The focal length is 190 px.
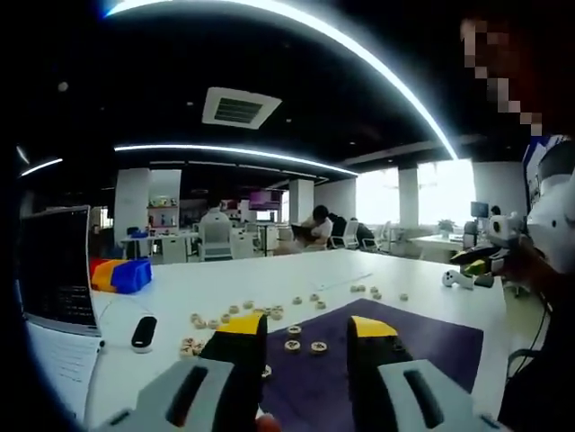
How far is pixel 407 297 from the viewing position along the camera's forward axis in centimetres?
46.8

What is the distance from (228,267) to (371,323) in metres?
0.867

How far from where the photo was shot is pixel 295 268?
87.5 centimetres

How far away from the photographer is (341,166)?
5338 millimetres

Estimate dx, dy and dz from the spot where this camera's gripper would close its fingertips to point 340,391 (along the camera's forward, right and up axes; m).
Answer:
(0.058, 0.054, -0.163)

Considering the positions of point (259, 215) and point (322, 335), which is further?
point (259, 215)

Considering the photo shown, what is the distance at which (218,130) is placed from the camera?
9.059ft

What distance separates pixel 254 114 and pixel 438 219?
4.616 meters

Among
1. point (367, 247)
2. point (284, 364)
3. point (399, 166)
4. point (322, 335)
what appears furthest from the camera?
point (399, 166)

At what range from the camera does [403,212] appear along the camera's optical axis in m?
4.649

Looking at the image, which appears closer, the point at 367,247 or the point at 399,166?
the point at 367,247

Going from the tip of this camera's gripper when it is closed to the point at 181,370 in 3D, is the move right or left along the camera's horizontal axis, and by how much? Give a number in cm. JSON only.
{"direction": "left", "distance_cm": 4.3}

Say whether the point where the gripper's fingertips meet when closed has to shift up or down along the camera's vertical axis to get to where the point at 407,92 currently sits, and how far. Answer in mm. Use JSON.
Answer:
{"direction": "up", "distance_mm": 1684}

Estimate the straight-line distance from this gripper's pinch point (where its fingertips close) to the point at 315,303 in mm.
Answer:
395

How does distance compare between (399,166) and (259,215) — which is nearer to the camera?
(259,215)

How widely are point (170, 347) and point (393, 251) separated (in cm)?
525.8

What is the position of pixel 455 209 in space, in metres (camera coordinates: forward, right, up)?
(3.448, 3.751, 0.540)

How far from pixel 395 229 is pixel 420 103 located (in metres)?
3.591

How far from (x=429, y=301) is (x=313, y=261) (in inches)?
26.43

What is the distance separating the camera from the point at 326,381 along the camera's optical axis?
0.676ft

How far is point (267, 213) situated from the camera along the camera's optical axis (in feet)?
11.407

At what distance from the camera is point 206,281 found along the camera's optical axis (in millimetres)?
630

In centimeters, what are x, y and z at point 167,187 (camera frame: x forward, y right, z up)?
(312.5, -276.0, 90.4)

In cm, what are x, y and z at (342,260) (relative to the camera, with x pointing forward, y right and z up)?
(105.1, 23.5, -16.4)

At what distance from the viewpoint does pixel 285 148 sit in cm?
408.7

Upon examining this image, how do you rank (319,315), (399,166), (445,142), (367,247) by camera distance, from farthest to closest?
(399,166) > (367,247) > (445,142) > (319,315)

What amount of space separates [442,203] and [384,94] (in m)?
3.252
